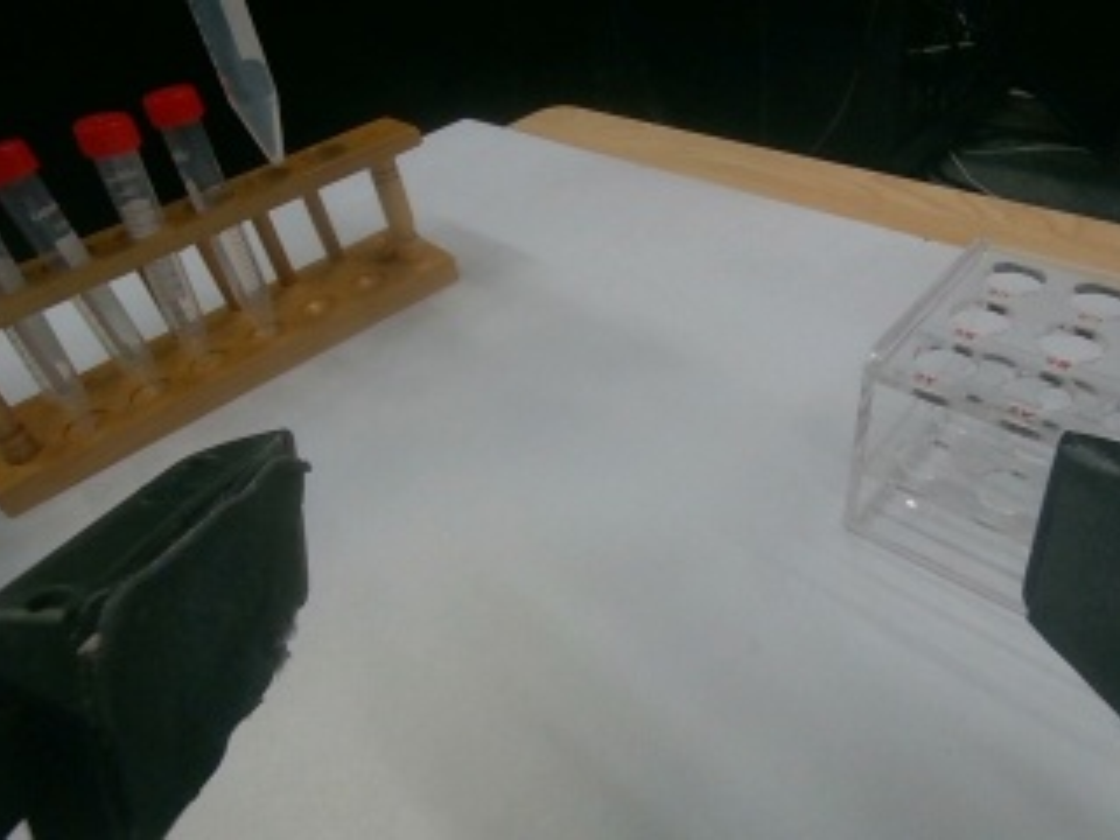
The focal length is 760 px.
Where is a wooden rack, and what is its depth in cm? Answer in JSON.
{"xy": [372, 274], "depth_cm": 41.8}
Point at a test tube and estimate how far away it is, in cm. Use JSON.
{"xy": [173, 103], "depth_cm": 31.4}
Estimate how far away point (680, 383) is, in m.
0.329
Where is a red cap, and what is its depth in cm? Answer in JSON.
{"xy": [106, 131], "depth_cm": 29.4}
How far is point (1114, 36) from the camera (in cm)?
138.3
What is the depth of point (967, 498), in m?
0.231
